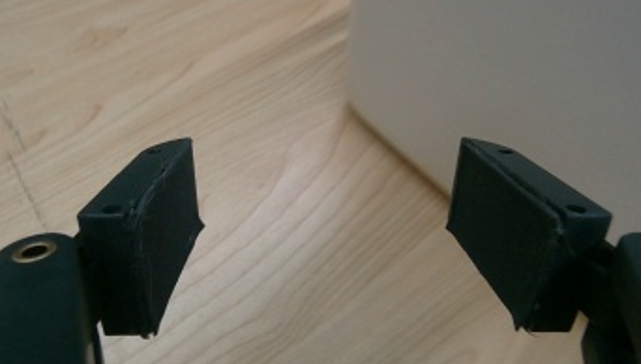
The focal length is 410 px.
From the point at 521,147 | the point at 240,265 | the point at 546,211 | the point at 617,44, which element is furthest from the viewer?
the point at 240,265

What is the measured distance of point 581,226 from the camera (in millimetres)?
75

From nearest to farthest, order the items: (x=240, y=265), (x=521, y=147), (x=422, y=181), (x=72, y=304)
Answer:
(x=72, y=304) < (x=521, y=147) < (x=240, y=265) < (x=422, y=181)

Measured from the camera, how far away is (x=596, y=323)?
7.6 centimetres

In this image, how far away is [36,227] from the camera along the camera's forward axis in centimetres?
19.0

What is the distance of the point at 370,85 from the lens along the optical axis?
8.33 inches

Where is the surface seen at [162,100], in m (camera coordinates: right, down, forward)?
(-0.096, -0.049, 0.241)

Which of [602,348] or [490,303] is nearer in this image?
[602,348]

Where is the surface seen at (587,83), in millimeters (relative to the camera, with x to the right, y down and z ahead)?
(85, -31, 133)

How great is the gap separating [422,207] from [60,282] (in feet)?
0.564

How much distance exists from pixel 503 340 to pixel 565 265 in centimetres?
11.0

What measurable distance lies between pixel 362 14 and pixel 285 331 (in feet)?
0.482

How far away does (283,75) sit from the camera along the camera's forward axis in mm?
258

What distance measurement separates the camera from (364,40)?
0.654 ft

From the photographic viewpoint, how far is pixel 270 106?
24.2cm

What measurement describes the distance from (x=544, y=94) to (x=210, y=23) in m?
0.227

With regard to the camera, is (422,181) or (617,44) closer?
(617,44)

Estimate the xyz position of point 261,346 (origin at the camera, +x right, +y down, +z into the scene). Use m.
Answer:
(-0.024, 0.067, 0.165)

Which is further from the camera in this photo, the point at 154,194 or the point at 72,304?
the point at 154,194

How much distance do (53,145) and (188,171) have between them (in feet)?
0.544

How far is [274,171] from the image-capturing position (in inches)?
8.48

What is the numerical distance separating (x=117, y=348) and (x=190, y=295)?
35mm

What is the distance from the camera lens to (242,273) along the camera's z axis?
183 mm
